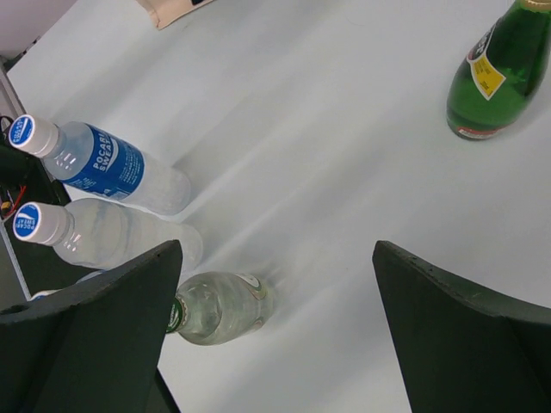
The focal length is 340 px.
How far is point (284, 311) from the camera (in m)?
0.380
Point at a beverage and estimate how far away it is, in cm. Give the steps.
Pixel: (219, 307)
Endpoints: (220, 273), (220, 342)
Span in the image = 342 − 273 = 69 px
Real span ≈ 5.8 cm
Depth = focal length × real span ÷ span in the image = 340 × 5.8 ÷ 69 = 28.6 cm
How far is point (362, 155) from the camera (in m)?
0.393
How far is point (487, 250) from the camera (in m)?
0.332
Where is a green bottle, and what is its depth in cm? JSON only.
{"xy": [498, 79], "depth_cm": 25.9}
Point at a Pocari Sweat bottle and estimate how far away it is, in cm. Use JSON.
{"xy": [92, 161], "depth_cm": 30.5}
